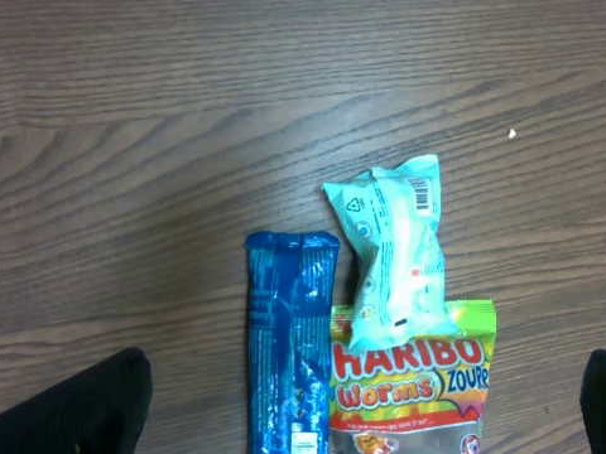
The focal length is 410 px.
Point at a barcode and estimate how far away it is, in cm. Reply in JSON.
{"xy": [422, 183], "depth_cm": 27.6}
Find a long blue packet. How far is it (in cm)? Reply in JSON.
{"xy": [292, 257], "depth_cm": 27.0}
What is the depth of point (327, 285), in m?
0.274
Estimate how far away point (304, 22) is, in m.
0.281
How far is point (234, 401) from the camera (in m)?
0.288
